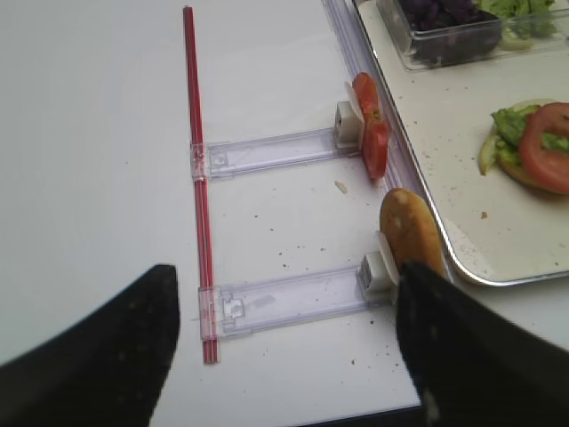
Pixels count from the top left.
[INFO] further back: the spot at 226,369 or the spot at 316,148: the spot at 316,148
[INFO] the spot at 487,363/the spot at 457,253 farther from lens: the spot at 457,253
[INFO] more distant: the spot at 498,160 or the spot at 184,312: the spot at 498,160
